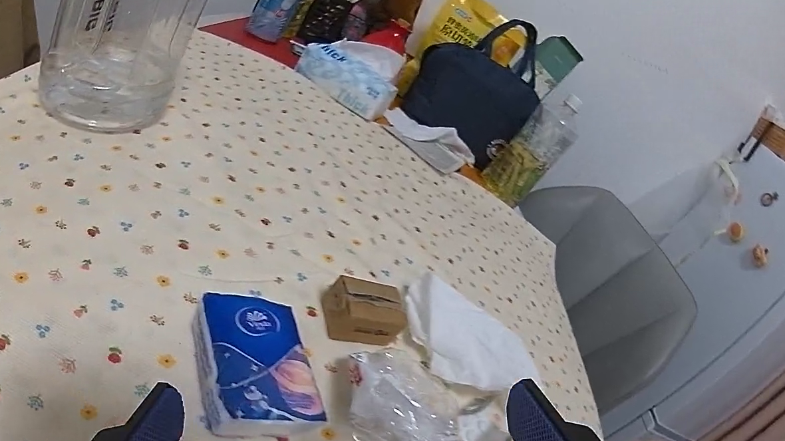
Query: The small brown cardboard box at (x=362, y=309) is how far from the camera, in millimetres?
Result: 243mm
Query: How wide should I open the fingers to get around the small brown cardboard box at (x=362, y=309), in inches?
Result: 2.1in
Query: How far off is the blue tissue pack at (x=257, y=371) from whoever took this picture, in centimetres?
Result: 17.9cm
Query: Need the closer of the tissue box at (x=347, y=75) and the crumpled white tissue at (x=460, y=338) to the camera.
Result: The crumpled white tissue
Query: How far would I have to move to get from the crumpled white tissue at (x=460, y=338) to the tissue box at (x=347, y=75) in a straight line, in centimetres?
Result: 41.3cm
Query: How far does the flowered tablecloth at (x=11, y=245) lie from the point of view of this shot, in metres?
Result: 0.165m
